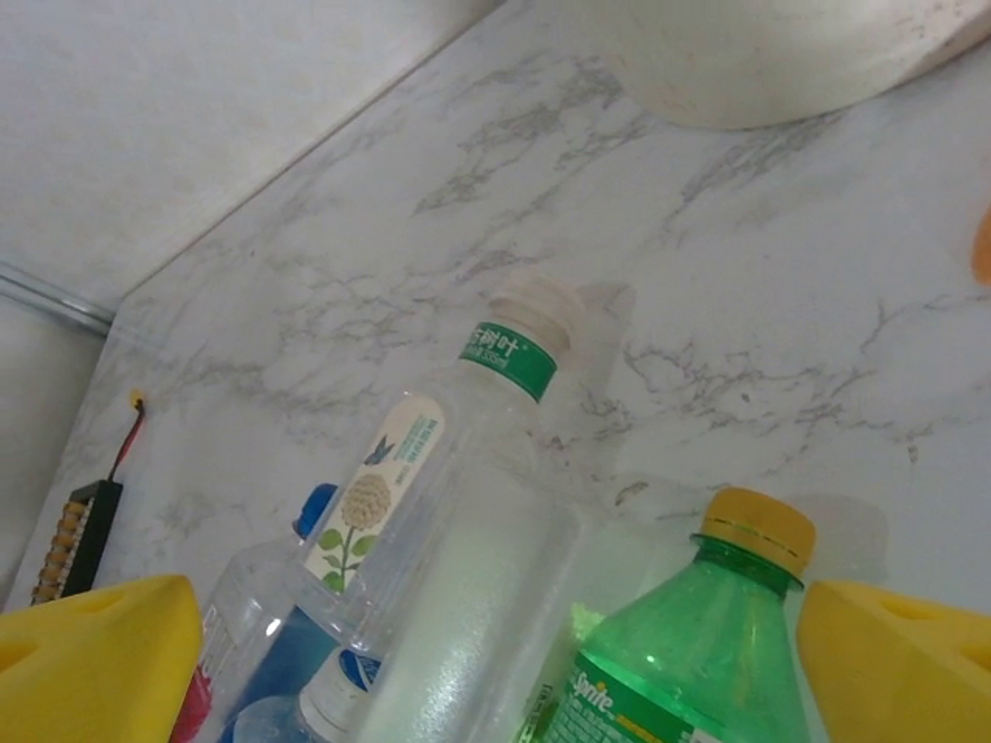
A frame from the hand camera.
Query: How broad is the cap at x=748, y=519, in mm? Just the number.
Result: 16
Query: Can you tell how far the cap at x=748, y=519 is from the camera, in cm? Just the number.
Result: 16.7
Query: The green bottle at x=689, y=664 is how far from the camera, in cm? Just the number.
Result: 14.7
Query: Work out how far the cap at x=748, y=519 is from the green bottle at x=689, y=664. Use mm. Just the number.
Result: 43
